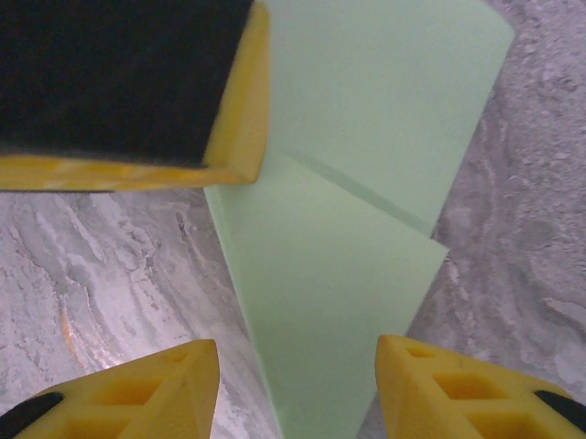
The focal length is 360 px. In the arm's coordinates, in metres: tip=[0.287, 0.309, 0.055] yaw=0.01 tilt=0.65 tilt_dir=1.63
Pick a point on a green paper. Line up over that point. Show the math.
Green paper: pixel (332, 274)
Spot straight below the gripper: (301, 338)
Gap right in the image: about 0.012 m
Gap up in the image: about 0.022 m
Image right, in the arm's axes = (cos(yaw), sin(yaw)) = (cos(0.01), sin(0.01)) = (1.000, 0.010)
Image up, in the arm's axes = (-sin(yaw), cos(yaw)) = (-0.010, 1.000)
Move = gap right * image right + gap up * image up = 0.012 * (1.000, 0.010) + 0.022 * (-0.010, 1.000) = (0.012, 0.022) m
Goal = tip + move = (0.287, 0.309) + (0.012, 0.022) = (0.299, 0.331) m
Length of the move = sqrt(0.012^2 + 0.022^2) = 0.025 m
Already lined up (within 0.02 m)? 0.025 >= 0.02, so no
